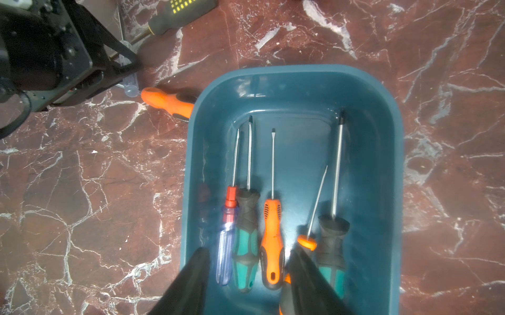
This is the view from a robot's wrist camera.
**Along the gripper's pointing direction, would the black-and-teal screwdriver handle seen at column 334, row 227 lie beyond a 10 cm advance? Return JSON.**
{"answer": false}

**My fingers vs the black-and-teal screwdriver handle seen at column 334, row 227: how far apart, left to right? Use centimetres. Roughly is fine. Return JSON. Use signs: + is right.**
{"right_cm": 8}

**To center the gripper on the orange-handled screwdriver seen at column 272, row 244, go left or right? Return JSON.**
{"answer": "right"}

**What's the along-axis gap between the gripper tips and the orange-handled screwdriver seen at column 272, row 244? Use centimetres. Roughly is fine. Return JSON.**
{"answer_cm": 6}

